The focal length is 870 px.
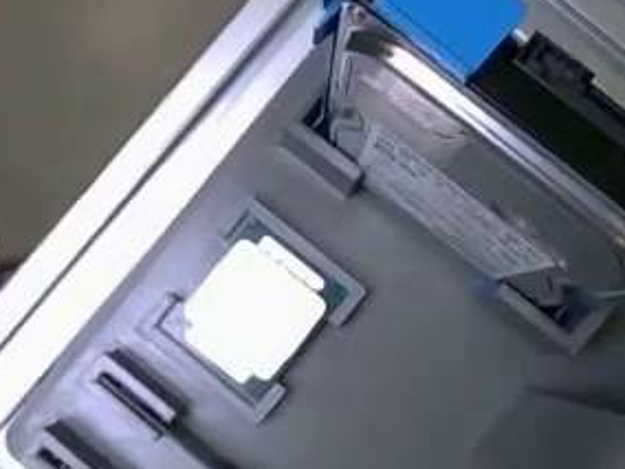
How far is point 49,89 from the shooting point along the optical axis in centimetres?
122.3

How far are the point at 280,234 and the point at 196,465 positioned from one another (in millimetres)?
94

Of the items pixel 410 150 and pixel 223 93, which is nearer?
pixel 410 150

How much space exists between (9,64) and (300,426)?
1.047m

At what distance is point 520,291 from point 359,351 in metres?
0.065

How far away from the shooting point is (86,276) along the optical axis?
33.8 cm

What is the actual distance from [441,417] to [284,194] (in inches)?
4.05

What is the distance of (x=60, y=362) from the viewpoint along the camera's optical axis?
331mm

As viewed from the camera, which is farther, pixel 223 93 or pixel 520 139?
pixel 223 93

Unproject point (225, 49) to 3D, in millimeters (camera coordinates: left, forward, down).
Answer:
(35, 349, -73)

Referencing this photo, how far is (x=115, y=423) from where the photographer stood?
0.325 m

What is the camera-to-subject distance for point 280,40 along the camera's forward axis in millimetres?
352

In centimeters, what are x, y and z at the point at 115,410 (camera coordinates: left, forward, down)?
(7.6, 32.6, 6.8)

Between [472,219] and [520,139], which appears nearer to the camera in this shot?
[520,139]

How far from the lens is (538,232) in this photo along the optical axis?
0.225m

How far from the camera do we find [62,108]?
1219 millimetres

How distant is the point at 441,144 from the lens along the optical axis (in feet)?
0.714

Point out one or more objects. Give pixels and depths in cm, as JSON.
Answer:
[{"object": "grey tray", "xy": [483, 441], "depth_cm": 32.7}, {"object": "square silver chip", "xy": [249, 313], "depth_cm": 31.8}]
